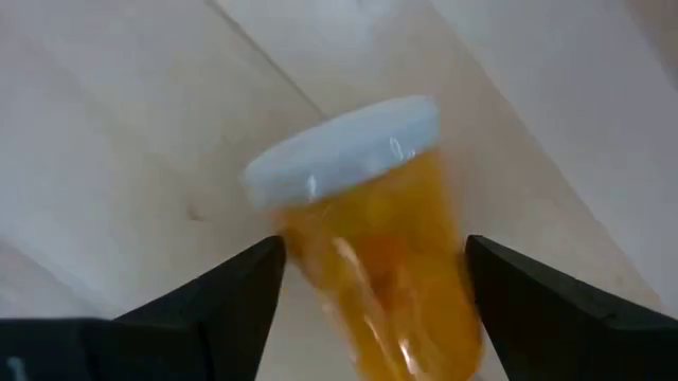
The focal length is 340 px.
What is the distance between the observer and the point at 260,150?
0.351ft

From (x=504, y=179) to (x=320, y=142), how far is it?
0.064 m

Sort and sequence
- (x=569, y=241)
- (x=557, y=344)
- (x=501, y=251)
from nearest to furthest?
(x=557, y=344)
(x=501, y=251)
(x=569, y=241)

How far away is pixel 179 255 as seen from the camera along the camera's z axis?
0.113m

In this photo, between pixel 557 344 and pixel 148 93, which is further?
pixel 148 93

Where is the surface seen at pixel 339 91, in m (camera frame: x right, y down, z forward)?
(-0.001, -0.031, 0.104)

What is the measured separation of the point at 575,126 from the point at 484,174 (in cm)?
3.3

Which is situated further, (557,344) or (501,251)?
(501,251)

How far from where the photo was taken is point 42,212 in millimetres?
107

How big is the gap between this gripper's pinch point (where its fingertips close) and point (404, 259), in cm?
1.5

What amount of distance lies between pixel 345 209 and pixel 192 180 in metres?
0.050

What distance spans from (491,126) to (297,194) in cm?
6.5

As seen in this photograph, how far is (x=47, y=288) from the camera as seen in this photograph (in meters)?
0.112

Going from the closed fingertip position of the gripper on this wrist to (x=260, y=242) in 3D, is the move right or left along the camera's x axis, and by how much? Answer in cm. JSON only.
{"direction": "left", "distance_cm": 3.5}

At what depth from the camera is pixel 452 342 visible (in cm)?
9.6

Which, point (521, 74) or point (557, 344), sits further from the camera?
point (521, 74)

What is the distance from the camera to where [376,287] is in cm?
9.5

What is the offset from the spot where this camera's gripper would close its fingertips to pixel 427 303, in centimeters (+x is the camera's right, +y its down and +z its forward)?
(1.3, 1.2, -1.4)

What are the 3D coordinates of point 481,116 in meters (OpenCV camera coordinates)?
(0.044, -0.024, 0.109)

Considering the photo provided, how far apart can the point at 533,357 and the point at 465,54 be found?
8.4 cm

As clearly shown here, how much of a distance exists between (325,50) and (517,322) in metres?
0.088

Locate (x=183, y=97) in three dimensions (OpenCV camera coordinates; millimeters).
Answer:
(-47, -28, 102)

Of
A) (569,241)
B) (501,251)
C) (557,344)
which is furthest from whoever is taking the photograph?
(569,241)

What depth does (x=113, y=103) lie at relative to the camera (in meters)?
0.101

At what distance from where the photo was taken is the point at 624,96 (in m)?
0.111

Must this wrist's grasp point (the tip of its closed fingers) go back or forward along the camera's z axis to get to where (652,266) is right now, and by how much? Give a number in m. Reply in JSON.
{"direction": "forward", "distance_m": 0.018}

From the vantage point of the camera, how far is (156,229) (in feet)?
0.362
